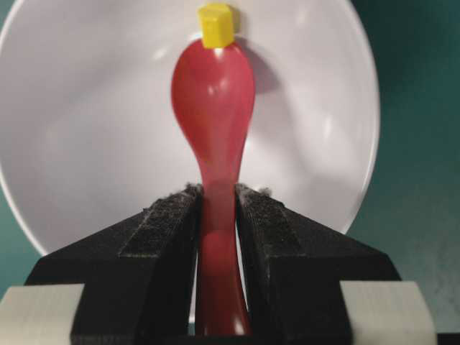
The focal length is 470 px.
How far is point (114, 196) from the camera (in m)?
0.24
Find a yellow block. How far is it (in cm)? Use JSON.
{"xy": [216, 16], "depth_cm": 18.4}
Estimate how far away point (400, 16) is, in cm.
22.1
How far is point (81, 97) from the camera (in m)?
0.22
